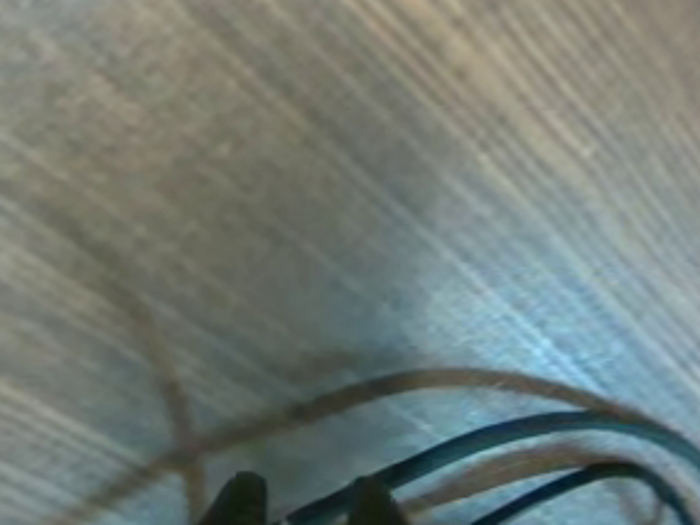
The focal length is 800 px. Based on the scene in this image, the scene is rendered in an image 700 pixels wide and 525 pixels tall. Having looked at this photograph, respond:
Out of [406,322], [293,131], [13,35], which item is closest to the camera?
[13,35]

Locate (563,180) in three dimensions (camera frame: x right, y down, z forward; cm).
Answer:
(4.3, -1.7, 16.1)

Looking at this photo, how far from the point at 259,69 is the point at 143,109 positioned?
2.0 cm

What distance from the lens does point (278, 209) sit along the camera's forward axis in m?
0.139

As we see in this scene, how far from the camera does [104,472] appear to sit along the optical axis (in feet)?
0.472

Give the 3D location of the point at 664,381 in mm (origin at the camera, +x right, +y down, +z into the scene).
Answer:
(75, 28, 194)

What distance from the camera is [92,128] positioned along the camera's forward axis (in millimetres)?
122

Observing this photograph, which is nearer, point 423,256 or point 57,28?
point 57,28

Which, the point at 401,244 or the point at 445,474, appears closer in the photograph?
the point at 401,244

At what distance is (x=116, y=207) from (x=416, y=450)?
83 mm

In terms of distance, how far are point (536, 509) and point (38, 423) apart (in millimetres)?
117

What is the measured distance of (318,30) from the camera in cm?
13.0

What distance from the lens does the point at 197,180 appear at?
0.131 meters

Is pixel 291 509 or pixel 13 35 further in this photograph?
pixel 291 509

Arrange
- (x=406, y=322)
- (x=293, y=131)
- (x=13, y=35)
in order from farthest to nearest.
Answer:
1. (x=406, y=322)
2. (x=293, y=131)
3. (x=13, y=35)

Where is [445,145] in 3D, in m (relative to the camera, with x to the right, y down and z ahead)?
(0.017, -0.022, 0.148)

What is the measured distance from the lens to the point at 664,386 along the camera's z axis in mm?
195

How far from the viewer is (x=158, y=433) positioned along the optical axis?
0.477 feet

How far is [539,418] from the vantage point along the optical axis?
7.18 inches

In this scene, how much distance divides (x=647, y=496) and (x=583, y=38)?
121 millimetres

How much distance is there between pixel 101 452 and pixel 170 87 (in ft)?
0.218

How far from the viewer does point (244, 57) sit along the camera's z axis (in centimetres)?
12.7

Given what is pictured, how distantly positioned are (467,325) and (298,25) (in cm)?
7.1
